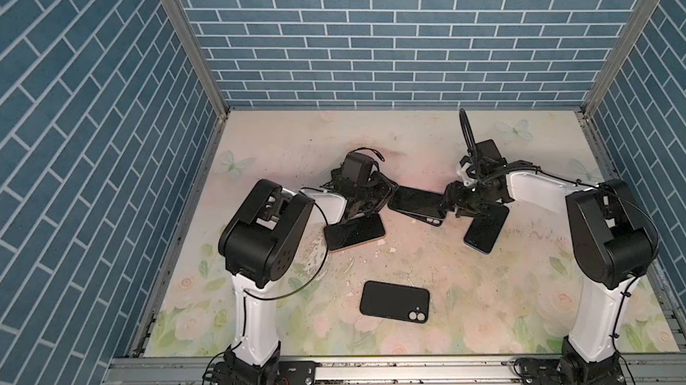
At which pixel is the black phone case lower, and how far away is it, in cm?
(381, 299), 85.4 cm
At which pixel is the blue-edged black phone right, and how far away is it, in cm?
(481, 236), 96.7 cm
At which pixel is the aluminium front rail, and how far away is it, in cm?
(117, 384), 75.7 cm
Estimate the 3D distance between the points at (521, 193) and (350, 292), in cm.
44.2
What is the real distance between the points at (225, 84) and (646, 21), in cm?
120.5
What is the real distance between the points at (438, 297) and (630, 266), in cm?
44.0
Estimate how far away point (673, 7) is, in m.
0.908
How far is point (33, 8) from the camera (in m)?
0.607
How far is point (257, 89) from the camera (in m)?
1.212
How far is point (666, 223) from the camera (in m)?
0.935
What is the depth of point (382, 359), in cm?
78.9
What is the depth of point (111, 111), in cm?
77.3
